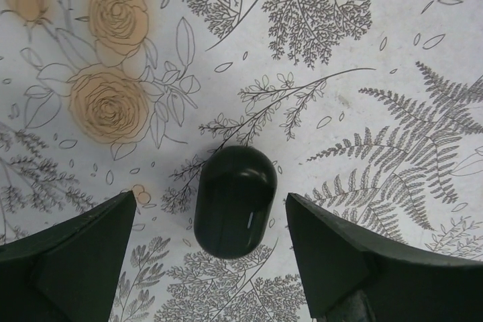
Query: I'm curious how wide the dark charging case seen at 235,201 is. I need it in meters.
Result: 0.038 m
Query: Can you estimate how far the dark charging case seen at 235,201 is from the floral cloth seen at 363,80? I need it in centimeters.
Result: 8.7 cm
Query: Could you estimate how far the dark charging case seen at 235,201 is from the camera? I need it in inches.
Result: 5.6 in
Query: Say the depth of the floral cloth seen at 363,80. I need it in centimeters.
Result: 14.0 cm
